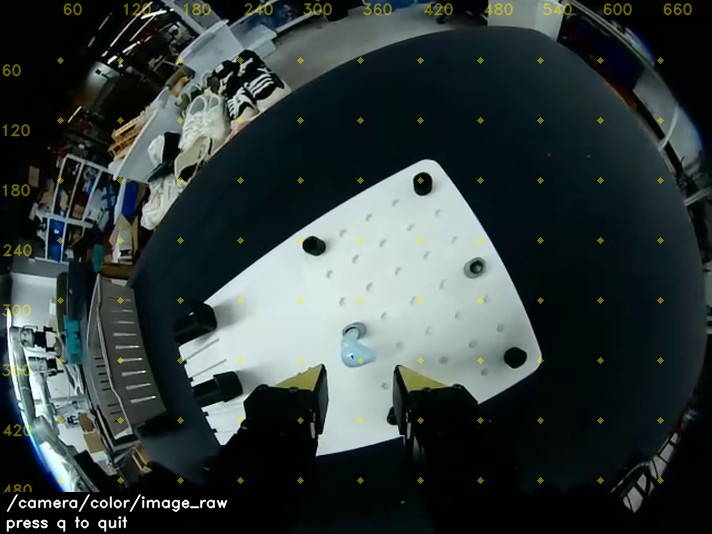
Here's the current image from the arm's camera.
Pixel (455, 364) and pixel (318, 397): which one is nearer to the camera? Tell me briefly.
Pixel (318, 397) is closer.
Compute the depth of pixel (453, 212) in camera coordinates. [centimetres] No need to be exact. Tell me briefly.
About 13 cm from the camera.
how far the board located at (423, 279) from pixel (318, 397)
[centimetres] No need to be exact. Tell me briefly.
That's roughly 9 cm.
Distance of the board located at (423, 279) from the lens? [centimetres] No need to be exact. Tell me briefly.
That's 14 cm.
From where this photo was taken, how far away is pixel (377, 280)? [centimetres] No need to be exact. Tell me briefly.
Around 14 cm.
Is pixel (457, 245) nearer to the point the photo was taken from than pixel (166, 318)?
Yes
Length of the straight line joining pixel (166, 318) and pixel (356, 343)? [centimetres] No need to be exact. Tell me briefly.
My estimate is 26 cm.
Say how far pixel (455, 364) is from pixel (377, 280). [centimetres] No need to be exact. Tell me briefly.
7 cm or so.
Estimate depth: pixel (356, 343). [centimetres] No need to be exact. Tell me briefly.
I'd estimate 12 cm.
